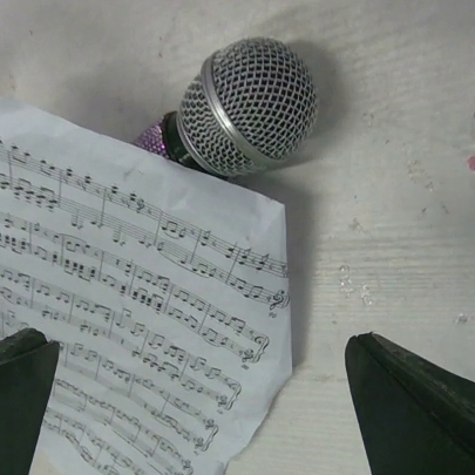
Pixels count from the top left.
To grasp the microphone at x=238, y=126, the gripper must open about 5.8 cm.
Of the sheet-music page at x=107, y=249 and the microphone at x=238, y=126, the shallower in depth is the microphone.
